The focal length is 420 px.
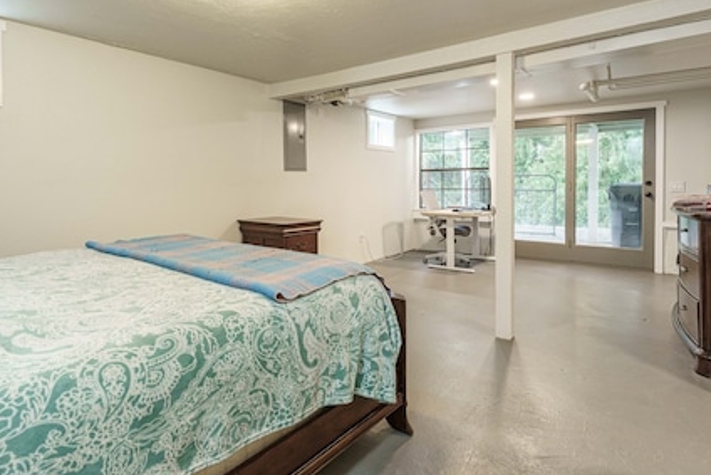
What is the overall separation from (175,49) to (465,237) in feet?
17.0

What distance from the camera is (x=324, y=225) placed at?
5385 mm

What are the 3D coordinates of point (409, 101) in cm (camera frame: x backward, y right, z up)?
(-558, 68, 185)

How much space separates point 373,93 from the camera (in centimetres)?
419

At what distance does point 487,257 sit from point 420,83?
3.57 m

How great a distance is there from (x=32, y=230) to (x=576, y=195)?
21.5 ft

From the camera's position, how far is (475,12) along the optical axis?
9.05 feet

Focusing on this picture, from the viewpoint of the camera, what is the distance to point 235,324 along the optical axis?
4.28ft

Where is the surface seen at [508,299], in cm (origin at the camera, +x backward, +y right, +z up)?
(-342, 110, -43)

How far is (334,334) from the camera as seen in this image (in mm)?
1668

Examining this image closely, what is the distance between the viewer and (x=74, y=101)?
274cm

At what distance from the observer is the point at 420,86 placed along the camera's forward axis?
398 cm

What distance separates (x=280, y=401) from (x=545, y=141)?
623cm

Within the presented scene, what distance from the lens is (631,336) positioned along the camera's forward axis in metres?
3.63

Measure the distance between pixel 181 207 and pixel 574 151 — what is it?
5.41 m

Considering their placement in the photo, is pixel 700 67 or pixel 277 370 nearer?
pixel 277 370

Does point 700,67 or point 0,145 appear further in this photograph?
point 700,67

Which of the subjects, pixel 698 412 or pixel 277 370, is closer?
pixel 277 370

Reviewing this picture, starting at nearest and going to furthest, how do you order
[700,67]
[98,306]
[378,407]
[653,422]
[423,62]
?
[98,306]
[378,407]
[653,422]
[423,62]
[700,67]

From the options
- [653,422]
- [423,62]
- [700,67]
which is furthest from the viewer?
[700,67]

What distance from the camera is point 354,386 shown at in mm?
1800

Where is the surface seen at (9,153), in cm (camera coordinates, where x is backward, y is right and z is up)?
(-244, -236, 56)

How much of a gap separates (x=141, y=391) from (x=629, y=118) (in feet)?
22.0
